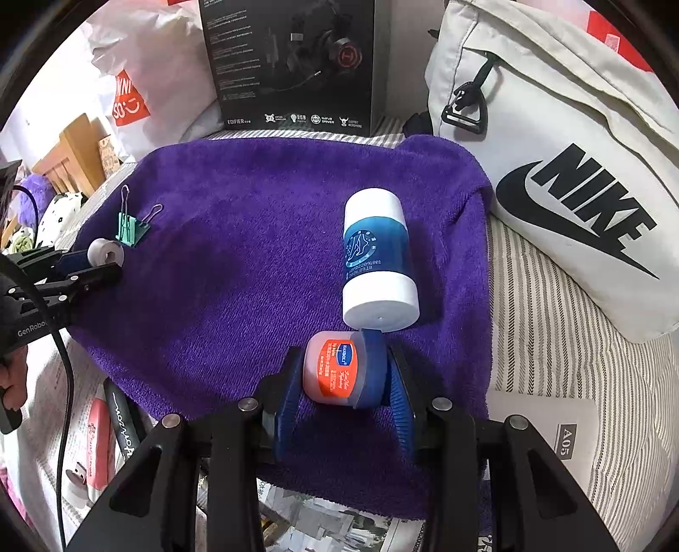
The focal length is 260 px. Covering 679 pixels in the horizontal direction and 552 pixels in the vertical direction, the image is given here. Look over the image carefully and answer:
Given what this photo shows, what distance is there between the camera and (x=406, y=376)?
92 millimetres

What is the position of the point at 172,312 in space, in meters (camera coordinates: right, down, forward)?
(-0.110, 0.014, 0.141)

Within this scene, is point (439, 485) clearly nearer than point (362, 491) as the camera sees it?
Yes

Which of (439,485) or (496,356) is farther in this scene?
(496,356)

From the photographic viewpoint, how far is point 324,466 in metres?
0.097

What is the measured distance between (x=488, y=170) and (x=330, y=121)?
19.0 cm

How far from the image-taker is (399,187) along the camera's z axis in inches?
7.05

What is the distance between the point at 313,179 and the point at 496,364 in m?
0.184

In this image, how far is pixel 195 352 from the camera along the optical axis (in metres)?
0.127

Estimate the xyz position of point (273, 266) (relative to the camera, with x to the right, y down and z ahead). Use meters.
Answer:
(-0.044, -0.015, 0.158)

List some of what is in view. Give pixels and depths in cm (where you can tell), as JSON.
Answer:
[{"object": "black pen", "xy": [123, 429]}, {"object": "grey sling bag", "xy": [552, 149]}, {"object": "blue lid", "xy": [372, 369], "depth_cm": 10.2}, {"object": "black cable", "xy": [70, 382]}]

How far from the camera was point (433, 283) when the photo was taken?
148mm

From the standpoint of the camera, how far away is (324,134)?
267mm

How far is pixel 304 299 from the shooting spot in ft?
0.474

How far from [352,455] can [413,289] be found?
80 millimetres

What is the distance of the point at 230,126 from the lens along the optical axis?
287 millimetres

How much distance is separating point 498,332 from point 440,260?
0.188 ft
